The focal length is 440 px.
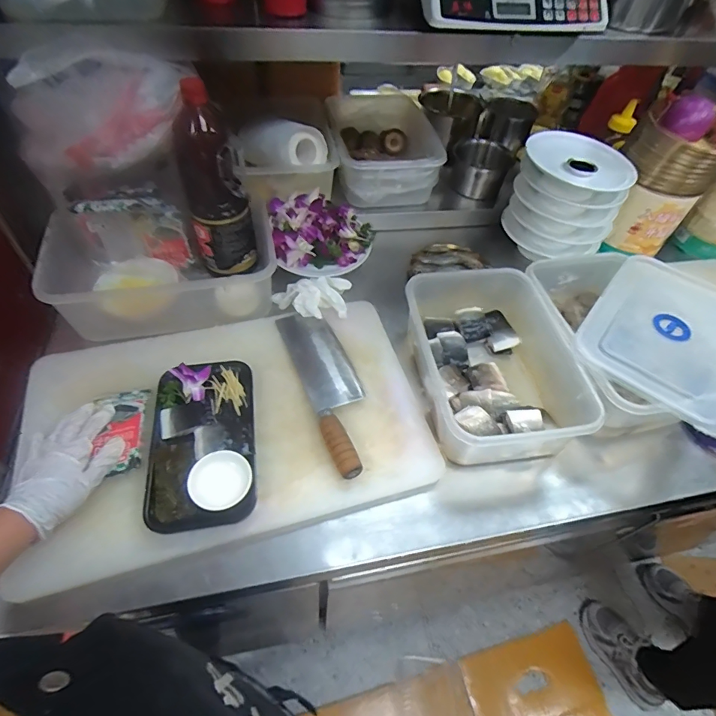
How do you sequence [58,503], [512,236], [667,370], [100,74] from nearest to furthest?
[58,503], [100,74], [667,370], [512,236]

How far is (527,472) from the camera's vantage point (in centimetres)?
64.1

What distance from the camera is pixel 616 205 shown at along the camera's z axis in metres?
0.788

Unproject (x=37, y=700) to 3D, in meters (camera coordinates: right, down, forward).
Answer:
(-0.151, 0.161, 0.209)

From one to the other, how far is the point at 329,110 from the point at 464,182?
32.7 cm

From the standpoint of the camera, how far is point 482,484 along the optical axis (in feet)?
2.085

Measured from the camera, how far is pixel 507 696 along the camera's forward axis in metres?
1.109

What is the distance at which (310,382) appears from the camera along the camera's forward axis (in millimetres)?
656

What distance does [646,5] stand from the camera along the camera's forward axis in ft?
2.359

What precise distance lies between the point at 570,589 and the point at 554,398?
0.944 meters

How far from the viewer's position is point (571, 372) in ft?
2.037

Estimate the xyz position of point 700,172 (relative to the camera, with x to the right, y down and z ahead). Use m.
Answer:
(0.604, -0.328, 0.772)

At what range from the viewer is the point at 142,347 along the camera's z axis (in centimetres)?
67.2

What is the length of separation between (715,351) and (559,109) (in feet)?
2.321

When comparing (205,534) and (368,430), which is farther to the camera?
(368,430)

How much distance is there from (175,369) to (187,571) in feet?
0.867

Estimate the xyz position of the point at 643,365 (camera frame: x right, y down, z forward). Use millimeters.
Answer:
(404, 10, 622)

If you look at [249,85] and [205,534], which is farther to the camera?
[249,85]

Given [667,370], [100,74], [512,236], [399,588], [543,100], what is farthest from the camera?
[399,588]

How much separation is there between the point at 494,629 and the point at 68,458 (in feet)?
3.724

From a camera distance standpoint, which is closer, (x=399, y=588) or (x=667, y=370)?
(x=667, y=370)

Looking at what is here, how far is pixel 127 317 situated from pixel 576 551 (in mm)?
1260

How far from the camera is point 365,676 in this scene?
110.0cm
